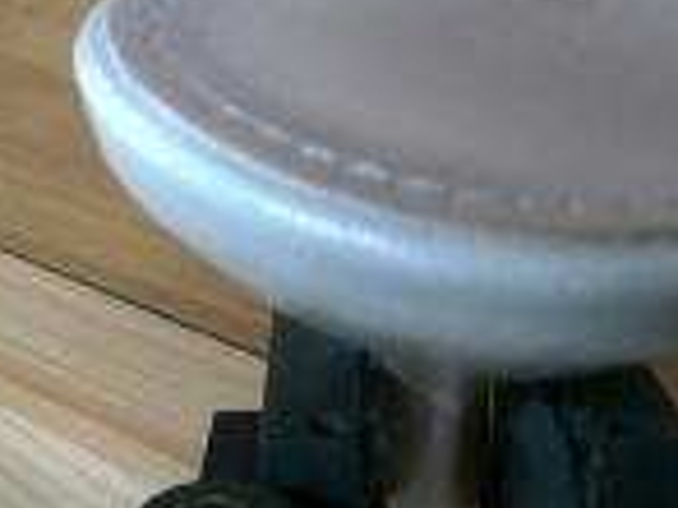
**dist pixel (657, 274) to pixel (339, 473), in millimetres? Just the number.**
28

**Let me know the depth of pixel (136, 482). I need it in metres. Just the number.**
0.138

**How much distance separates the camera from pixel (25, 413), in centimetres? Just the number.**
14.7

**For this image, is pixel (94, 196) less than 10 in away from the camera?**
yes

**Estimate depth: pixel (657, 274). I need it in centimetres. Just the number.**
7.1

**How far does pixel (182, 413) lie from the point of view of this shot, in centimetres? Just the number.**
13.8

